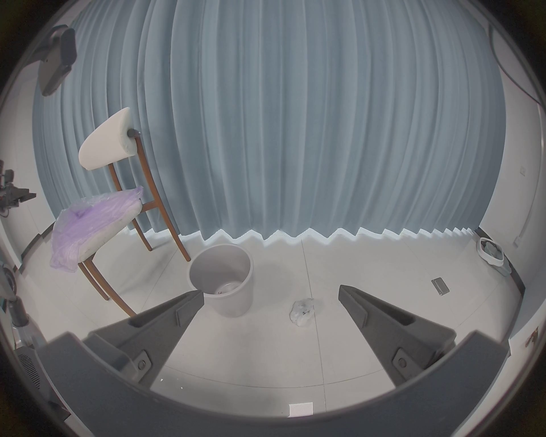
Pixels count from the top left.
Between pixel column 289, row 284 and pixel column 334, row 258, which is at greater depth?
pixel column 334, row 258
What is the distance between the camera and pixel column 241, row 116 (inches)? Just the number.
23.2
I'd like to know the distance between pixel column 334, row 258 and pixel column 338, row 138. Use inches. Just the number.
23.3
I need to know: is pixel column 349, row 157 over 50 in from the camera? Answer yes or no.
No.
How far away does pixel column 353, row 132 sit from the point where this was shot (inches)? Just the number.
21.4
Not the pixel distance, the real one: how far is pixel column 289, row 284 from pixel column 353, row 132 (inches)? Just the number.
29.2
